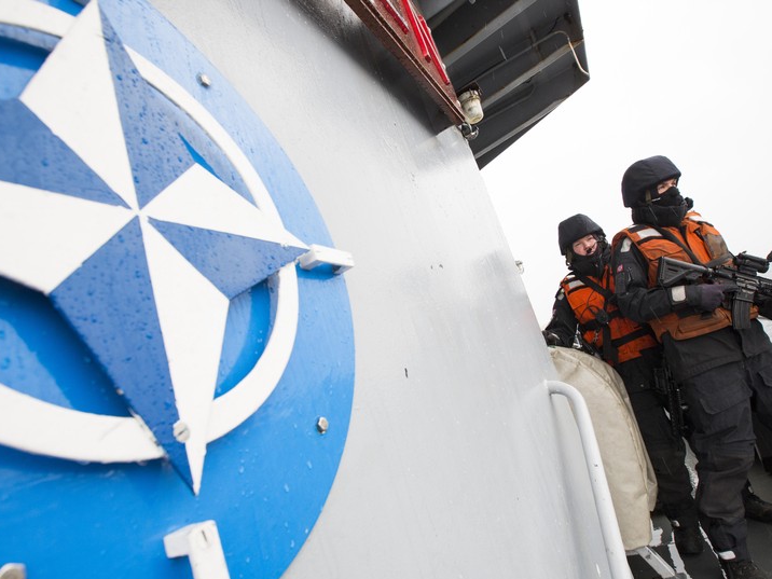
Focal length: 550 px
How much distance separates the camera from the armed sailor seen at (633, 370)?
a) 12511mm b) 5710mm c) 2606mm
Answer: c) 2606mm
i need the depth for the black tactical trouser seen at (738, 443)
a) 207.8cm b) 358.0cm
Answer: a) 207.8cm
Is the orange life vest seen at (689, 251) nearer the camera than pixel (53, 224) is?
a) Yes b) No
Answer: b) No
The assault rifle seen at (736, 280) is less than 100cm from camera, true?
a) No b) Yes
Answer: a) No
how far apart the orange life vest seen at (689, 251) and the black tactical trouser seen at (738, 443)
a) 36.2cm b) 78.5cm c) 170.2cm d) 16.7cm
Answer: b) 78.5cm
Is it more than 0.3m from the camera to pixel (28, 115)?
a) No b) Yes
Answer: b) Yes
